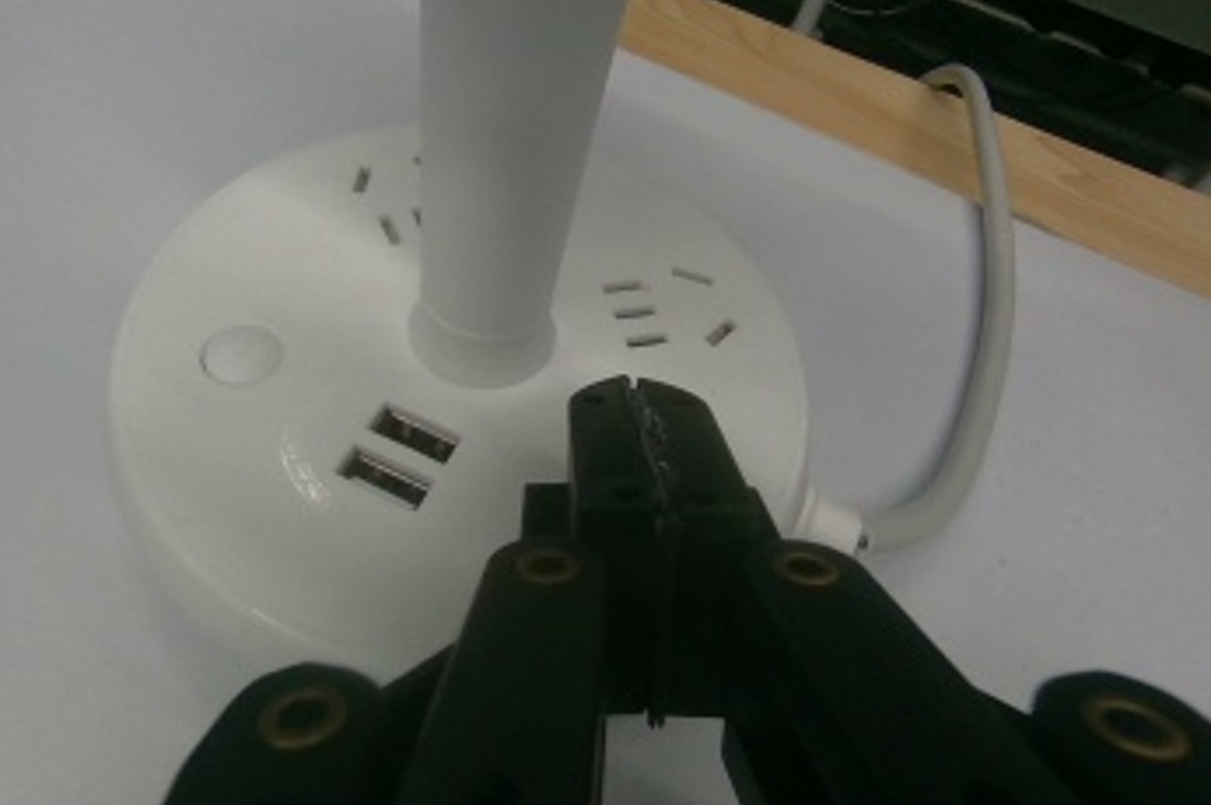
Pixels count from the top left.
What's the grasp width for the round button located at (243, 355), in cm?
1.2 centimeters
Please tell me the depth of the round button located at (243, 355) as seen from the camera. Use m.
0.119 meters
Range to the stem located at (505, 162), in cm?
7.6 centimeters
